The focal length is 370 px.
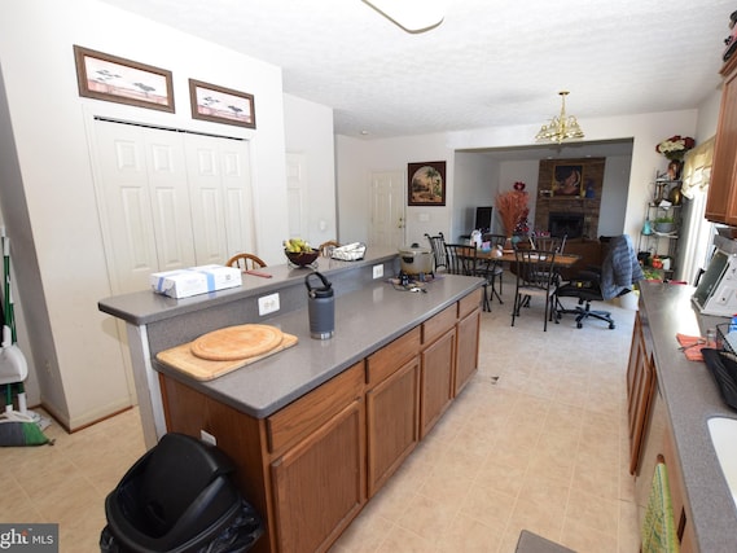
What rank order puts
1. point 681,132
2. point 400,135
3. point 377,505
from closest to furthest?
1. point 377,505
2. point 681,132
3. point 400,135

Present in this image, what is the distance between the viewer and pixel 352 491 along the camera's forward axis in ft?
5.19

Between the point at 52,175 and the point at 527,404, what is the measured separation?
3352 millimetres

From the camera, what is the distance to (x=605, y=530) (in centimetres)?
163

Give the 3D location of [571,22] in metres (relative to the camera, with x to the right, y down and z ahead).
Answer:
(1.32, -1.64, 2.34)

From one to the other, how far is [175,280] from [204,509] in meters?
0.85

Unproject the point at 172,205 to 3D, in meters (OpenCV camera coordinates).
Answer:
(-1.41, -0.52, 2.75)

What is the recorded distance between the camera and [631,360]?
2.52 m

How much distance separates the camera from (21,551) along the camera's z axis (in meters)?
1.49

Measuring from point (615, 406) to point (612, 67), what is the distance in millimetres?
2768

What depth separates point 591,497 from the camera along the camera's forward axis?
5.92 feet

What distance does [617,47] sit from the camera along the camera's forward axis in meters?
2.67

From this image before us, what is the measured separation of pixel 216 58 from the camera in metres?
2.90

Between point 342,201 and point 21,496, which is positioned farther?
point 342,201

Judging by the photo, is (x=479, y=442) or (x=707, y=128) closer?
(x=479, y=442)

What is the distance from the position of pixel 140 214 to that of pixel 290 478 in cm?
216

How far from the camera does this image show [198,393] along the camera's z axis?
4.22 feet

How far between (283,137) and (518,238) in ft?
12.4

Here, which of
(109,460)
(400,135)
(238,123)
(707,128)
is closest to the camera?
(109,460)

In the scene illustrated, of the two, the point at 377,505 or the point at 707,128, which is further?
the point at 707,128

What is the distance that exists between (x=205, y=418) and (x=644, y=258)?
5.28 metres

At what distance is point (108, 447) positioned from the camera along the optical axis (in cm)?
228

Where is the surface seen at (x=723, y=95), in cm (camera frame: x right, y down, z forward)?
(187, -95, 187)
